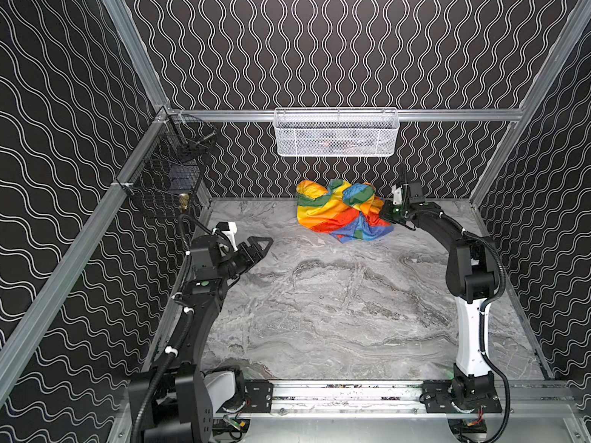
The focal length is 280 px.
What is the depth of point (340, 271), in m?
1.005
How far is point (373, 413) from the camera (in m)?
0.745
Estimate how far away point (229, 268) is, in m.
0.693
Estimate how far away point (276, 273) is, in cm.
99.7
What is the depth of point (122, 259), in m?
0.751
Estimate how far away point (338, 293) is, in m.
0.952
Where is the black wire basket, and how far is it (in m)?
(162, 183), 0.945 m
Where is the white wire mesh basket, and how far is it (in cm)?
(334, 133), 61.6 cm
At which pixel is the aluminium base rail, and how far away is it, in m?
(303, 399), 0.768 m
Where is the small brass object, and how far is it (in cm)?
(184, 197), 82.5 cm
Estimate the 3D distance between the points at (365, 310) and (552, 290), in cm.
54.6
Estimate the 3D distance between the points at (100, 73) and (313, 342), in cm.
89.9
